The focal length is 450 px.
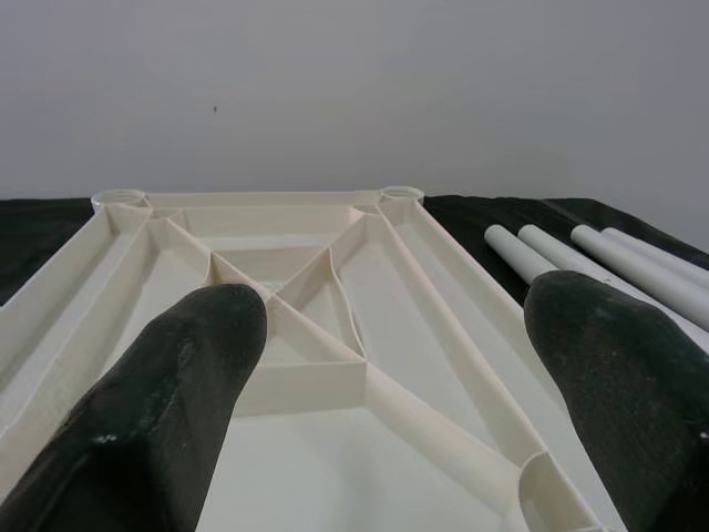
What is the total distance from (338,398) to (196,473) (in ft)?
0.67

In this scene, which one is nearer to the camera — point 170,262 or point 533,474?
point 533,474

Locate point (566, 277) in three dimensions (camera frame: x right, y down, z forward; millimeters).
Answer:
(44, 3, 95)

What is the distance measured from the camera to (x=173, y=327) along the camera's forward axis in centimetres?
7.2

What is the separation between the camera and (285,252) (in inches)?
16.13

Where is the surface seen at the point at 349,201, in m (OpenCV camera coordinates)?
(-0.011, -0.077, 0.548)

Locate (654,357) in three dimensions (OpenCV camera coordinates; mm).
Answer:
(43, 13, 66)

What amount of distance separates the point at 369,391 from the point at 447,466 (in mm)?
67

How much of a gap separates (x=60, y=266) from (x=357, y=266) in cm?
24.1

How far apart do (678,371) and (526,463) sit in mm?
165

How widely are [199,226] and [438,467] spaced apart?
1.186 feet

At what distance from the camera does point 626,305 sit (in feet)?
0.25

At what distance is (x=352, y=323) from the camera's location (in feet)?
1.04

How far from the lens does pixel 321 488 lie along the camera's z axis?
209mm

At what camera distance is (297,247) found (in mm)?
411

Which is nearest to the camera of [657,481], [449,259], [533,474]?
[657,481]

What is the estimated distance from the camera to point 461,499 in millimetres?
207

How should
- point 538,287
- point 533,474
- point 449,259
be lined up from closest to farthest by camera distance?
1. point 538,287
2. point 533,474
3. point 449,259

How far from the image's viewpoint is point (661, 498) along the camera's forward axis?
0.205 feet

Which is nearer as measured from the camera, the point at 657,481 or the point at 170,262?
the point at 657,481

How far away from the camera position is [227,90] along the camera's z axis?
58.2 cm

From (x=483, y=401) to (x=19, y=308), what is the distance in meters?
0.29
